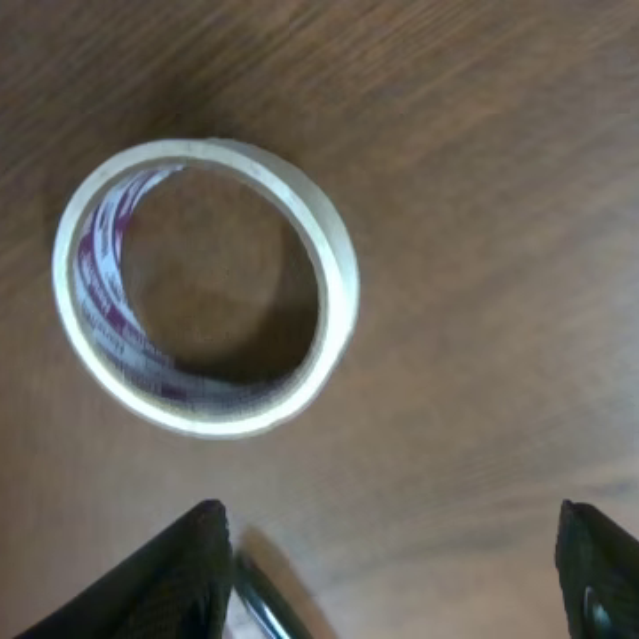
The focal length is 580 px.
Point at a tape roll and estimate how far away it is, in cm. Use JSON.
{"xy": [203, 407], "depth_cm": 18.9}
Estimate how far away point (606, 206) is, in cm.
17.5
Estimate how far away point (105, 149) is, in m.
0.188
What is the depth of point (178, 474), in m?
0.223
